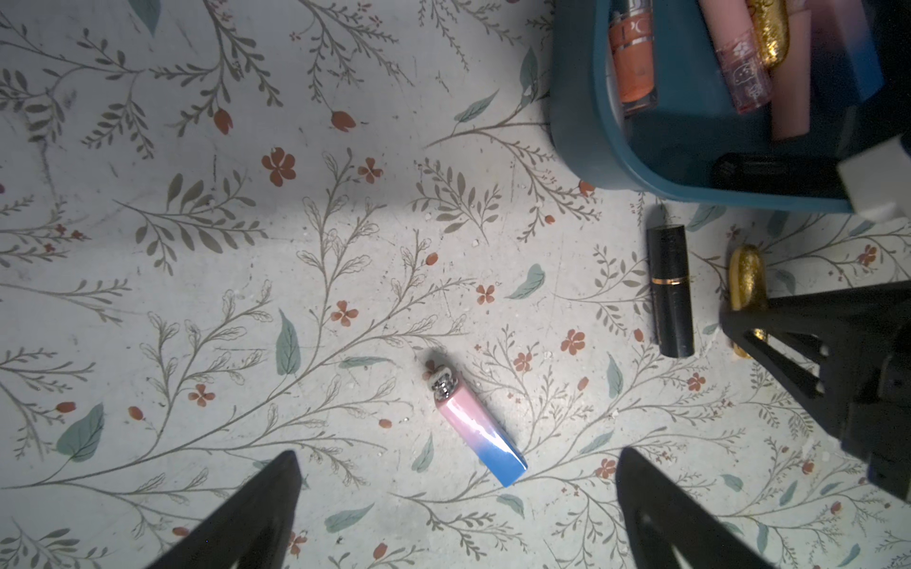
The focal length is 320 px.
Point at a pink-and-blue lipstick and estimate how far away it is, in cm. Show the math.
Location: (460, 406)
Edges: (434, 373), (517, 479)
Apparent span = √((517 - 434)² + (479 - 373)²) = 135 px
Real span ≈ 8.1 cm
Distance from the camera = focal length × real span / apparent span = 320 × 8.1 / 135 = 19.2 cm
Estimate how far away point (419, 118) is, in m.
0.17
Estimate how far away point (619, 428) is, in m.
0.23
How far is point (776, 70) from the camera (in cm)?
18.7
